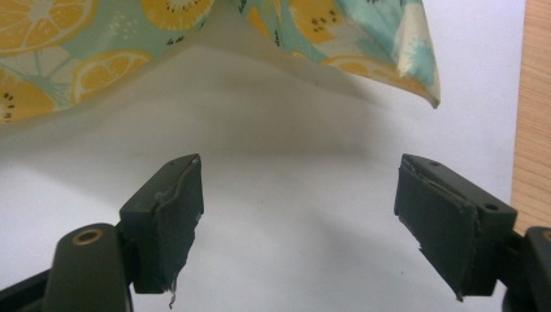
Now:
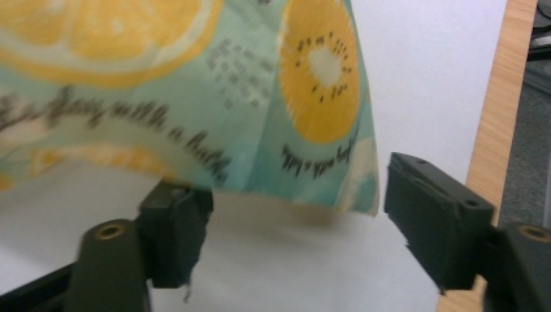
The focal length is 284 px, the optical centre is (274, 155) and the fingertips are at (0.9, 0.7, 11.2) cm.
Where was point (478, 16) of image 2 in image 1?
out of view
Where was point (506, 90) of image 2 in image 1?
[542, 36]
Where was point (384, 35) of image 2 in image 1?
out of view
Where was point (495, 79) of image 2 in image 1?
[531, 28]
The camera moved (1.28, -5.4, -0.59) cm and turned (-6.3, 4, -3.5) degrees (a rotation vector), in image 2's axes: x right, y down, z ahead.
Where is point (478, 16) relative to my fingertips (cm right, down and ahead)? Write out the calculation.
In image 1: out of view, so can't triangulate
Depth by eye: about 24.1 cm
Right of the camera: about 17.5 cm
Down from the camera: about -12.0 cm
From the fingertips = (right, down, depth) - fingertips = (17.5, -12.0, 24.1) - (0.9, 0.7, 11.2) = (16.6, -12.7, 12.9) cm
Would closing now pinch that exact spot? no
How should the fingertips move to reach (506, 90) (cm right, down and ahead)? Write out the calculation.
In image 1: (542, 36)
Lens distortion: small
Corrected for the turn = (542, 36) rotated by (6.3, -4, 3.5) degrees = (526, 23)
Parallax in y = 23 - 90 = -67 px
Pixels from centre = 23 - 155 = -132 px
Depth = (focal length * move down - pixels from centre * move ahead) / parallax = (284 * (-5.4) - (-132) * (-0.59)) / (-67) = (-1533.6 - 77.88) / (-67) = -1611.48 / (-67) = 24.1 cm
Right of the camera: about 19.9 cm
Down from the camera: about -5.6 cm
From the fingertips = (right, down, depth) - fingertips = (19.9, -5.6, 24.1) - (0.9, 0.7, 11.2) = (19.0, -6.3, 12.9) cm
Would closing now pinch that exact spot? no
